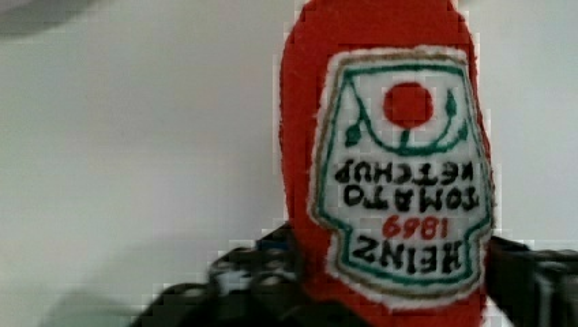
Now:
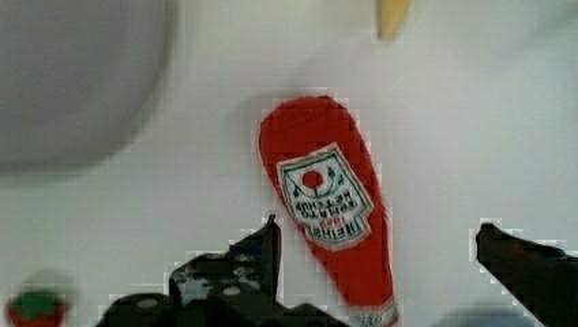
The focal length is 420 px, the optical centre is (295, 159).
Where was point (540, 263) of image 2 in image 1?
on the gripper
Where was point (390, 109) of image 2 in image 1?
hidden
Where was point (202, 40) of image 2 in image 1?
out of view
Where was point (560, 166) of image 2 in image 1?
out of view
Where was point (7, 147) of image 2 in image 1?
out of view
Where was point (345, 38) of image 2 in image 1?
hidden
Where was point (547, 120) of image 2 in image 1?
out of view
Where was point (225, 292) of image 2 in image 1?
on the gripper
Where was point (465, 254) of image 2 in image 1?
out of view
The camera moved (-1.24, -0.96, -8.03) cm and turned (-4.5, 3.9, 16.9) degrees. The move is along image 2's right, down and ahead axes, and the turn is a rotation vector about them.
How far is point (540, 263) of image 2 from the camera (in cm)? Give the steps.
Same point in image 1: it moves with the camera, so can't triangulate
Estimated depth ~ 12.7 cm
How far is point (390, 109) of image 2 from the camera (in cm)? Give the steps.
Same point in image 1: hidden, so can't triangulate
Estimated depth ~ 29.2 cm
